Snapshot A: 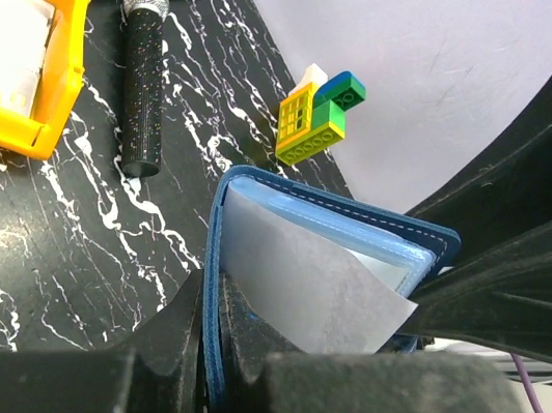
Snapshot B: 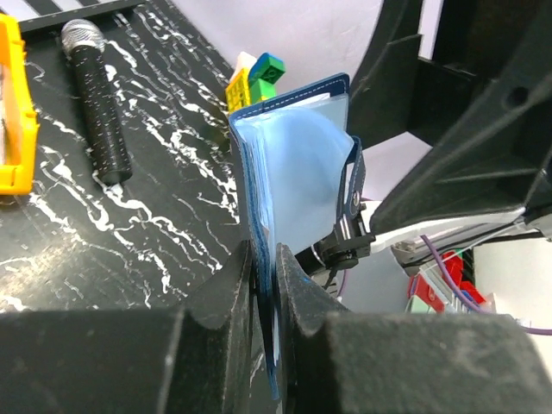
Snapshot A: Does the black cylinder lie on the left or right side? left
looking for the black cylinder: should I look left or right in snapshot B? left
